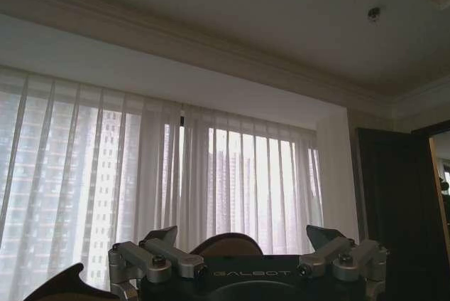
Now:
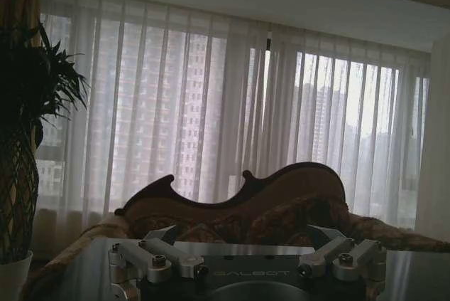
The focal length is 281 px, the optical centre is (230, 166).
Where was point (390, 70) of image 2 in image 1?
[287, 143]
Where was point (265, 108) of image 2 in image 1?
[182, 181]
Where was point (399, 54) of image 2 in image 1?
[293, 130]
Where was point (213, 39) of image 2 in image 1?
[127, 116]
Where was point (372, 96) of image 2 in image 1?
[277, 165]
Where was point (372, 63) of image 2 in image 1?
[273, 137]
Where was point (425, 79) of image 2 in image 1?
[315, 150]
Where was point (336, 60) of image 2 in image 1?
[243, 135]
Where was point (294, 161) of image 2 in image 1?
[214, 232]
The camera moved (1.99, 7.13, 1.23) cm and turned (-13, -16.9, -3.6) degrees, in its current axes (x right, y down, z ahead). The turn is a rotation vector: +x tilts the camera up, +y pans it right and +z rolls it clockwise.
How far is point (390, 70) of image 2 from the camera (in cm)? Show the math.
Match in image 1: (287, 143)
Lens distortion: small
Corrected for the turn = (287, 143) rotated by (13, 16.9, 3.6) degrees = (391, 76)
Shift in y = 76 - 70 = 6 px, too small to triangulate
Estimated depth ≈ 291.1 cm
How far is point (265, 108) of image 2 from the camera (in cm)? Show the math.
Match in image 1: (182, 181)
Lens distortion: small
Corrected for the turn = (182, 181) rotated by (13, 16.9, 3.6) degrees = (267, 116)
Shift in y = 116 - 108 = 8 px, too small to triangulate
Estimated depth ≈ 267.5 cm
